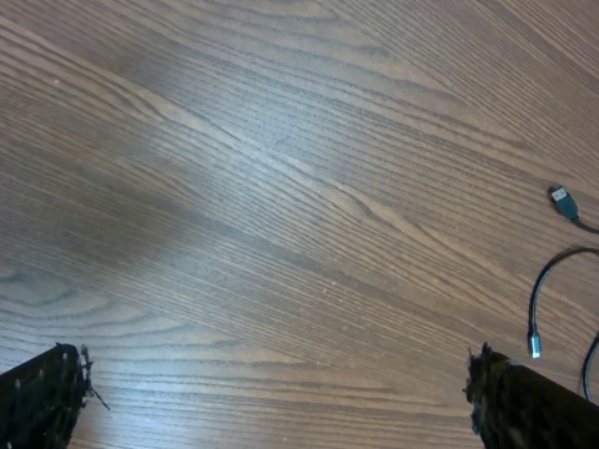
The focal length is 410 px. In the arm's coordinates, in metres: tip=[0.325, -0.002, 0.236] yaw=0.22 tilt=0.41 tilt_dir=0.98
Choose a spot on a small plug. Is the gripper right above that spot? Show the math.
Small plug: pixel (563, 201)
Going straight down, the gripper lands at: (190, 213)
Error right in the image ~ 0.384 m
Error up in the image ~ 0.003 m
Image right, in the arm's axes = (cos(yaw), sin(yaw)) = (cos(0.22), sin(0.22)) = (0.976, 0.218)
Image up, in the arm's axes = (-sin(yaw), cos(yaw)) = (-0.218, 0.976)
Move = error right * image right + error up * image up = 0.384 * (0.976, 0.218) + 0.003 * (-0.218, 0.976) = (0.374, 0.087) m
Goal = tip + move = (0.325, -0.002) + (0.374, 0.087) = (0.699, 0.085) m
Distance to move = sqrt(0.374**2 + 0.087**2) = 0.384 m
Lined up (within 0.02 m)? 0.384 >= 0.02, so no
